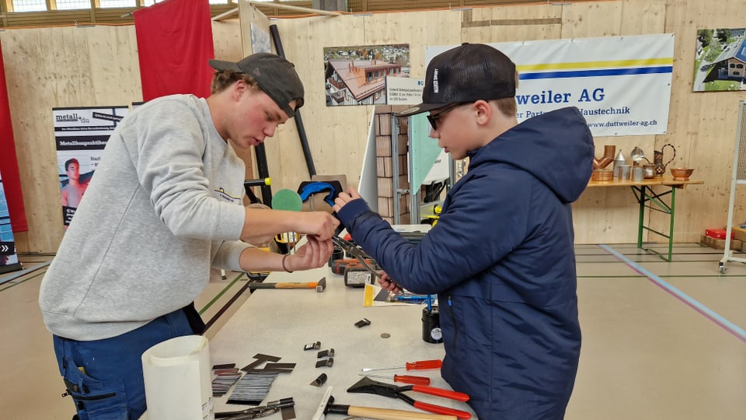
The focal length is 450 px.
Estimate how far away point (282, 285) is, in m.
1.99
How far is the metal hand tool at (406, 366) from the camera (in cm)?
126.4
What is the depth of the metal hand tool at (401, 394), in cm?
111.3
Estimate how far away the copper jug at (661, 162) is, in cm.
502.7
